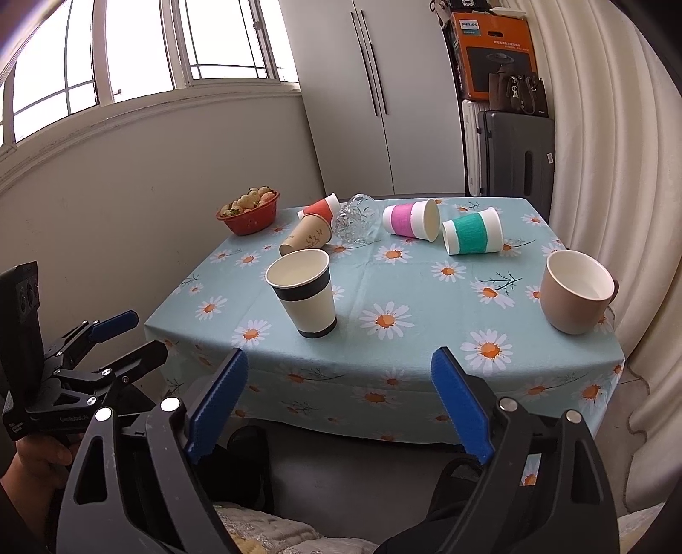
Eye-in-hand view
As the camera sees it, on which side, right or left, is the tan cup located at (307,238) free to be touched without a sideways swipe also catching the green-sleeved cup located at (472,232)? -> left
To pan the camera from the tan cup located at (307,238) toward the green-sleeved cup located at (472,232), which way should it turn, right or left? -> right
